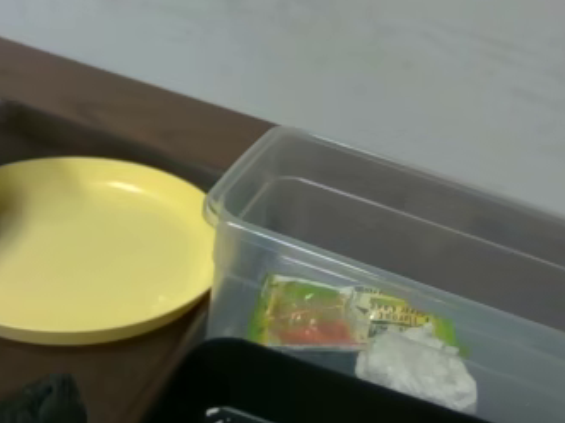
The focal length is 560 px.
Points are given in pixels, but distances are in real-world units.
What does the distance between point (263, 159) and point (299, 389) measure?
0.423ft

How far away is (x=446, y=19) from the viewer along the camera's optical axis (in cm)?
53.3

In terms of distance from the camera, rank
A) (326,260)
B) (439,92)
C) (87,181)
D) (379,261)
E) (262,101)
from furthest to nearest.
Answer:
1. (262,101)
2. (439,92)
3. (87,181)
4. (379,261)
5. (326,260)

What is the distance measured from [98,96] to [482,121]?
0.40 meters

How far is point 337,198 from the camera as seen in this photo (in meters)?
0.36

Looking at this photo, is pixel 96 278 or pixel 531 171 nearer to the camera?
pixel 96 278

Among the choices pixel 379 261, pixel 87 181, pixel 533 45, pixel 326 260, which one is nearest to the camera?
pixel 326 260

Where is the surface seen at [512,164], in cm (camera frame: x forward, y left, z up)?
(57.8, -25.1, 5.1)

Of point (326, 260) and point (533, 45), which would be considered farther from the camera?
point (533, 45)

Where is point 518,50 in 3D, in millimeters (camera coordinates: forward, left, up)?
(526, -234, 160)

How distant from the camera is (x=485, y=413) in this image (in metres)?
0.28

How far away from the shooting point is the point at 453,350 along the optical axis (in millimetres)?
272

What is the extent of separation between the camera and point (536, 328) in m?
0.24

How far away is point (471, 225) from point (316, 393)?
15.5 centimetres

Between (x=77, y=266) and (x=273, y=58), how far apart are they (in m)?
0.33

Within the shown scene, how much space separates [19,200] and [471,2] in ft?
1.40

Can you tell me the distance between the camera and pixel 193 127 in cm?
58.1

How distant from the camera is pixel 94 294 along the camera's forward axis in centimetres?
34.1

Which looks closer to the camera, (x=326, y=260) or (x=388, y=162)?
(x=326, y=260)

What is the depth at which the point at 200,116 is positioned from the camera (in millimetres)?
607

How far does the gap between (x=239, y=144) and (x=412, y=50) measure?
0.657ft

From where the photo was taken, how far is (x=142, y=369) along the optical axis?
11.86 inches

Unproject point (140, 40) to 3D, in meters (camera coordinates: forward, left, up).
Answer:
(0.633, 0.154, 0.190)
